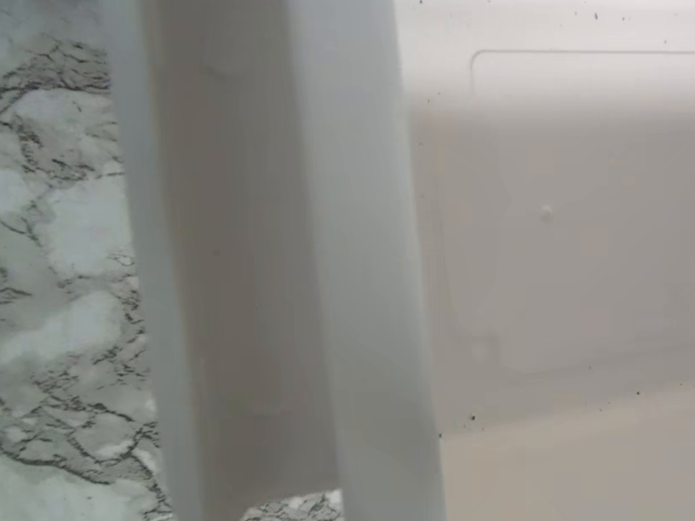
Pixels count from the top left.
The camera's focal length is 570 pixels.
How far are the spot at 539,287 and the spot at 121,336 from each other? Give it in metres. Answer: Approximately 0.17m.
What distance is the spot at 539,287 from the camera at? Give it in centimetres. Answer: Roughly 25cm.
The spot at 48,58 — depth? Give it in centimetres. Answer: Somewhere near 24cm.
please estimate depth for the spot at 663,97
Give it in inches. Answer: Approximately 10in.
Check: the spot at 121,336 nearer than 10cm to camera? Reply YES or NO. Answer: NO.
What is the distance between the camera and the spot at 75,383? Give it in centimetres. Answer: That's 24cm.
